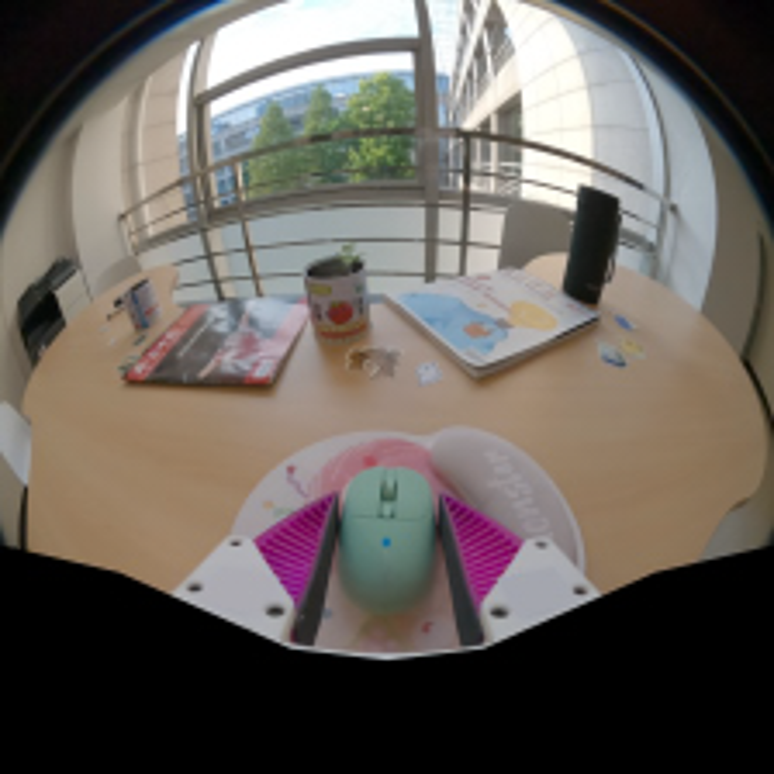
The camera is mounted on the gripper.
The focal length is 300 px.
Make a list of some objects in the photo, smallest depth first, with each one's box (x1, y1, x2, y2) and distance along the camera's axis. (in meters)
small sticker: [418, 363, 442, 387], 0.308 m
small sticker: [598, 342, 625, 366], 0.330 m
black cylindrical speaker: [563, 187, 622, 304], 0.332 m
small sticker: [619, 335, 646, 359], 0.342 m
white book: [384, 270, 598, 377], 0.358 m
red magazine: [124, 297, 308, 387], 0.361 m
gray chair: [498, 200, 574, 270], 0.986 m

